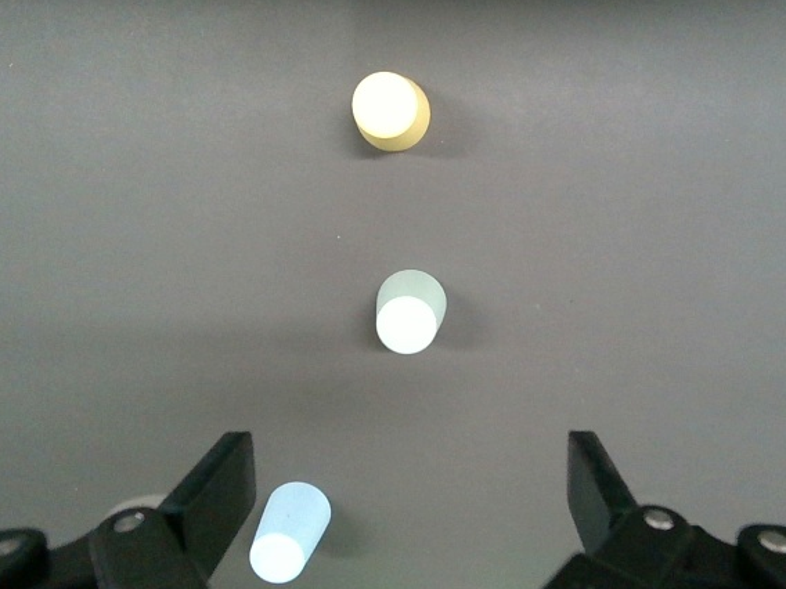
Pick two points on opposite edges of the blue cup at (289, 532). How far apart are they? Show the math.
Actual span: about 6.7 cm
Endpoints: (260, 518), (316, 546)
Span in pixels = sqrt((316 - 260)^2 + (546 - 518)^2) = 63 px
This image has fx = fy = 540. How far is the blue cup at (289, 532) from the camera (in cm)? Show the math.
Distance from the camera = focal length * actual span / span in pixels = 540 * 6.7 / 63 = 57.4 cm
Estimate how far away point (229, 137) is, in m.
0.56
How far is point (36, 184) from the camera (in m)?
0.57
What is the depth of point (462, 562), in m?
0.64
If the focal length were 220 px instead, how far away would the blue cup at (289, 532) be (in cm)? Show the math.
Distance from the camera = focal length * actual span / span in pixels = 220 * 6.7 / 63 = 23.4 cm
